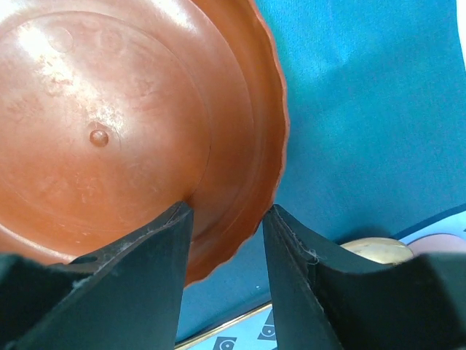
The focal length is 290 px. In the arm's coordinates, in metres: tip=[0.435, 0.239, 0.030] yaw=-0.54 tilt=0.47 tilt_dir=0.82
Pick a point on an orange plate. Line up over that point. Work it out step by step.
Orange plate: pixel (141, 106)
Going straight down, the gripper lands at: (225, 206)
Gap right in the picture ≈ -0.039 m
Gap up in the picture ≈ 0.053 m
Picture right, in the arm's axes = (cos(yaw), sin(yaw)) = (cos(-0.54), sin(-0.54)) = (0.858, -0.514)
Picture up, in the arm's axes = (-sin(yaw), cos(yaw)) = (0.514, 0.858)
Move = gap right × picture right + gap up × picture up = -0.039 × (0.858, -0.514) + 0.053 × (0.514, 0.858) = (-0.006, 0.066) m
Target = tip + move = (0.435, 0.239) + (-0.006, 0.066) = (0.429, 0.305) m
Length of the move = √((-0.006)² + 0.066²) = 0.066 m
Lined up to begin with (within 0.02 m)? 0.066 ≥ 0.02, so no
